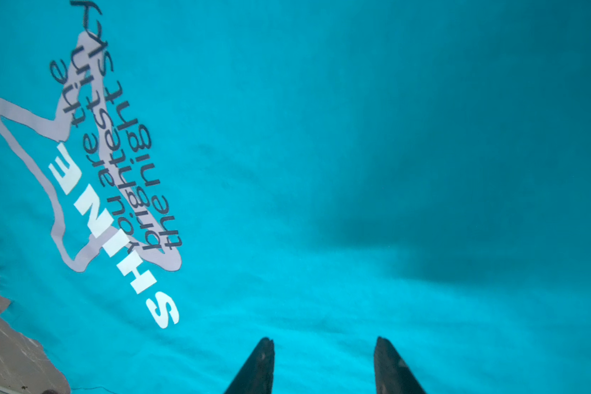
Prompt: How far are the pincers' tips from the teal t-shirt located at (317,174)?
[A] 11.8 cm
[B] 7.0 cm
Response: B

